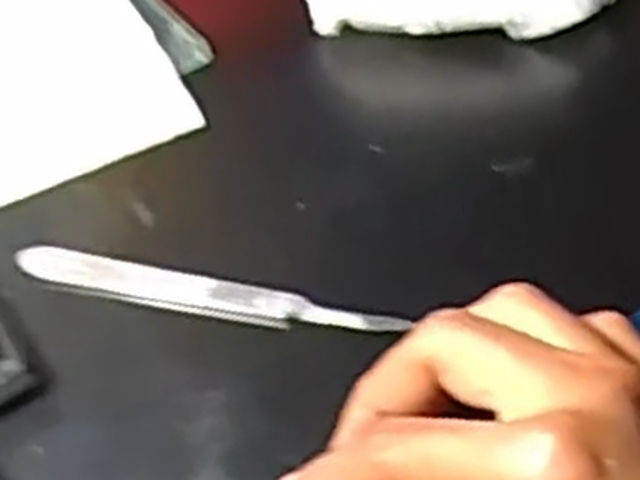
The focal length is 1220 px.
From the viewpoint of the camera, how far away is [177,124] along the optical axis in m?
0.461

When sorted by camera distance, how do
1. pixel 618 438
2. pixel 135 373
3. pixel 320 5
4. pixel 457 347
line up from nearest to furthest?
pixel 618 438
pixel 457 347
pixel 135 373
pixel 320 5

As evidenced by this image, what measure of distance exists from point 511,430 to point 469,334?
0.133 ft

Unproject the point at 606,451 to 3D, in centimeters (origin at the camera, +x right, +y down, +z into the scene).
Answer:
(6.5, 4.8, 27.1)

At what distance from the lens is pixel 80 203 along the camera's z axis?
439 mm

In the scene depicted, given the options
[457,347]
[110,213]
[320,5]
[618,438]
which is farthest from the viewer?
[320,5]

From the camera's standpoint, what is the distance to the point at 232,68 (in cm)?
48.6

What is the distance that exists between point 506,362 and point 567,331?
0.080ft

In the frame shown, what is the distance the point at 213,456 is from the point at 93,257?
0.089m

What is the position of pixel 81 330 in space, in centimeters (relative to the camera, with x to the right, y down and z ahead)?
(-7.5, 2.9, 39.3)

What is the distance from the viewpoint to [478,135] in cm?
48.3

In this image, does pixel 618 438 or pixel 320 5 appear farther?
pixel 320 5

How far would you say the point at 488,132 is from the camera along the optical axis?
1.584ft

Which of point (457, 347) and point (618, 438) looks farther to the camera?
point (457, 347)

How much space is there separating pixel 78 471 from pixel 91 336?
4.5 cm

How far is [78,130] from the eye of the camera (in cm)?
46.2

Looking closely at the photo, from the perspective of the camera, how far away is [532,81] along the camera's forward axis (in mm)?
475

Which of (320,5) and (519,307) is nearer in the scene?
(519,307)

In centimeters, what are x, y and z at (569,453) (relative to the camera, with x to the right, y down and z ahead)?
(5.6, 4.8, 26.9)

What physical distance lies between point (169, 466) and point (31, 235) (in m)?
0.108

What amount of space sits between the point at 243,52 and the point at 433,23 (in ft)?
0.252

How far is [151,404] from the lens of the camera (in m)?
0.377

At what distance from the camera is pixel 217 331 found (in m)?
0.389
